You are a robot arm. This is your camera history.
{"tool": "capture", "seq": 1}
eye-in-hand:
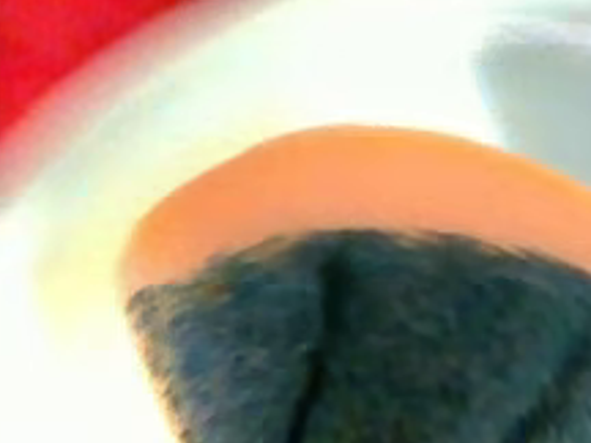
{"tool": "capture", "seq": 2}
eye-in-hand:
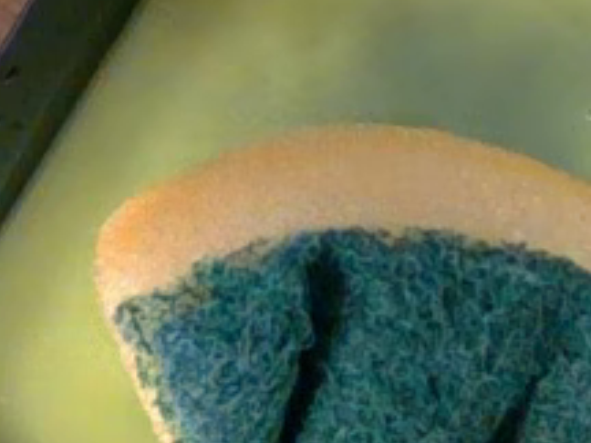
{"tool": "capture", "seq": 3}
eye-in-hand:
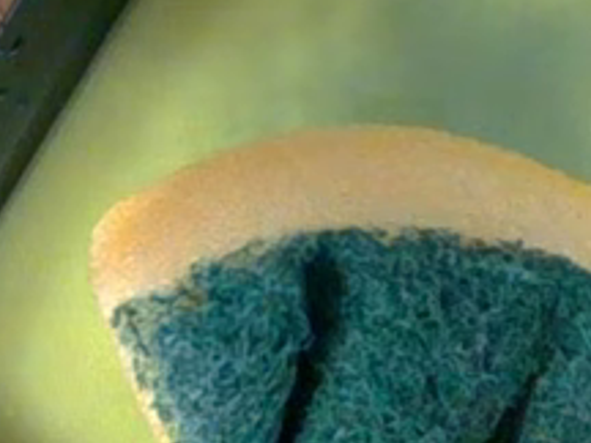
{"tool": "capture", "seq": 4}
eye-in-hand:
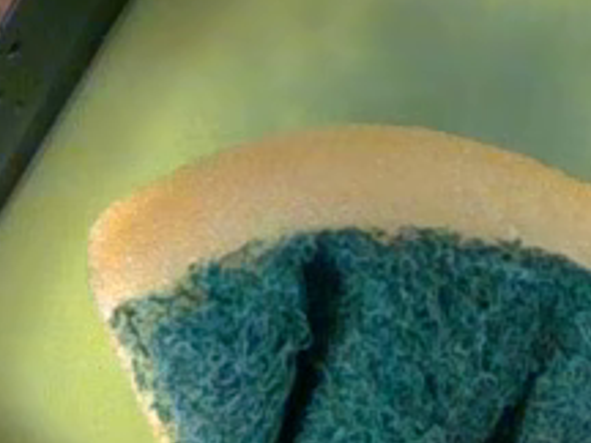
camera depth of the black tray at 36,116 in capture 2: 8.1 inches.
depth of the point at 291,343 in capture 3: 2.8 inches.
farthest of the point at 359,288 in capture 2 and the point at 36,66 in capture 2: The point at 36,66 in capture 2.
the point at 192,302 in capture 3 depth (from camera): 2.7 inches.
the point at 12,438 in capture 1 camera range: 5.8 inches.
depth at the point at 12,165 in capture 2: 8.3 inches.
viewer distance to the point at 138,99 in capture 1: 5.3 inches.
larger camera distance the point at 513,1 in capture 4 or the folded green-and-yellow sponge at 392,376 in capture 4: The point at 513,1 in capture 4.
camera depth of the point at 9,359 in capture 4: 8.8 inches.
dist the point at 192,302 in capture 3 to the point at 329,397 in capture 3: 0.5 inches.
